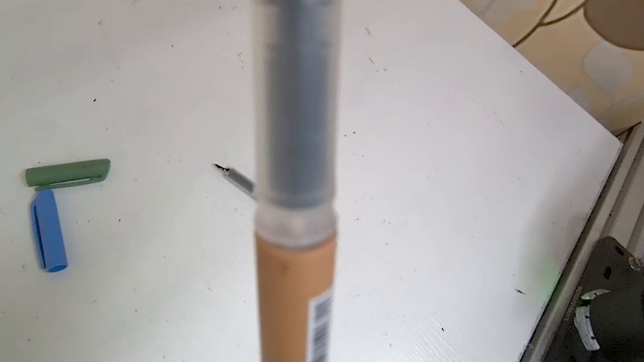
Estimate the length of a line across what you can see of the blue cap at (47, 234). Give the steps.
Actual size ≈ 5.8 cm
Edge pixels: (39, 192), (55, 271)
Size in the image = √((55 − 39)² + (271 − 192)²) = 81 px
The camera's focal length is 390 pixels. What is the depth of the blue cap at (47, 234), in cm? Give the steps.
Depth = focal length × actual size / size in the image = 390 × 5.8 / 81 = 27.9 cm
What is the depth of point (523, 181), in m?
0.43
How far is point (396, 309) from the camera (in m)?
0.33
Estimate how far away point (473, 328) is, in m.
0.34
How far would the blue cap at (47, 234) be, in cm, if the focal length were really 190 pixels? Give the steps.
Depth = focal length × actual size / size in the image = 190 × 5.8 / 81 = 13.6 cm
